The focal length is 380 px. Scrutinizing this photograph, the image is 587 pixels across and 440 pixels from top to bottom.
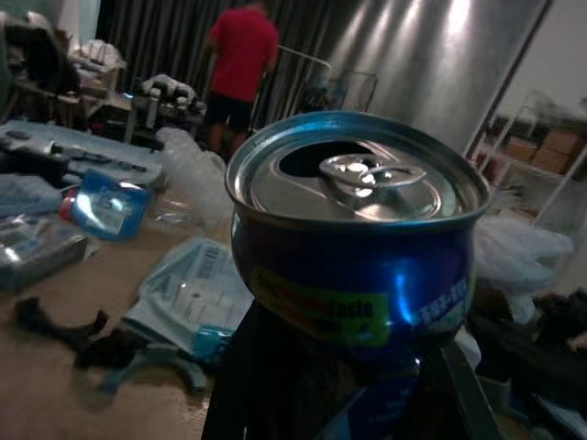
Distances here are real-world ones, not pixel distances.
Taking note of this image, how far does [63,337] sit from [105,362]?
37 millimetres

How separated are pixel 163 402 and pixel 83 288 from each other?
5.44 inches

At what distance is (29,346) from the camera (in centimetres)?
24.4

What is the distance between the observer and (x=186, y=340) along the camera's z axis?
0.285 m

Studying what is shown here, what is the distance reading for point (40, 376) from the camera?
229mm

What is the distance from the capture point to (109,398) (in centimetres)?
23.1

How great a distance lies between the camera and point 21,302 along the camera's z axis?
271 millimetres

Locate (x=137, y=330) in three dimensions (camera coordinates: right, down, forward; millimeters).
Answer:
(-120, 84, 279)

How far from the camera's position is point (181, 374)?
0.264 m

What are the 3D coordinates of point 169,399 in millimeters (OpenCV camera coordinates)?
(-84, 119, 245)

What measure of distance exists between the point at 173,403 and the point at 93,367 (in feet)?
0.194

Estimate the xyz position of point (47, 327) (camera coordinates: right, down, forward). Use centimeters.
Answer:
(-17.3, 7.5, 25.7)

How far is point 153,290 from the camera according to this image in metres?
0.322

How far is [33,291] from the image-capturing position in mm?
299

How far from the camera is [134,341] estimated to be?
10.53 inches

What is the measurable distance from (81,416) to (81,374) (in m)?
0.031

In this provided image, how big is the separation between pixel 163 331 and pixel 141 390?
49 mm
